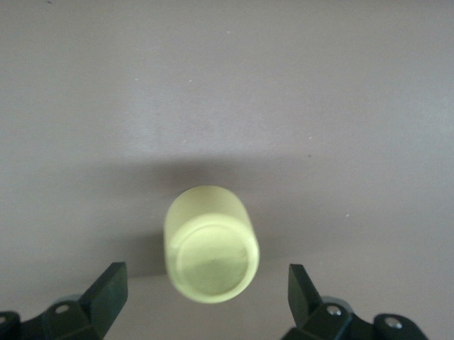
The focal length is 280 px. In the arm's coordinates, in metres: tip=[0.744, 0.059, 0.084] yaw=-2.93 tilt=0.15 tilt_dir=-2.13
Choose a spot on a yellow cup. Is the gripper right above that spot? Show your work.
Yellow cup: pixel (210, 240)
Where the gripper would land: (210, 269)
Error right in the picture ≈ 0.000 m
Error up in the picture ≈ 0.018 m
Picture right, in the arm's axes = (cos(yaw), sin(yaw)) = (cos(-2.93), sin(-2.93)) = (-0.978, -0.210)
Picture up, in the arm's axes = (-sin(yaw), cos(yaw)) = (0.210, -0.978)
Move = error right · picture right + error up · picture up = 0.000 · (-0.978, -0.210) + 0.018 · (0.210, -0.978) = (0.004, -0.018) m
Target = tip + move = (0.744, 0.059) + (0.004, -0.018) = (0.748, 0.041) m
Distance to move = √(0.004² + (-0.018)²) = 0.018 m
Lined up (within 0.02 m)? 0.018 < 0.02, so yes
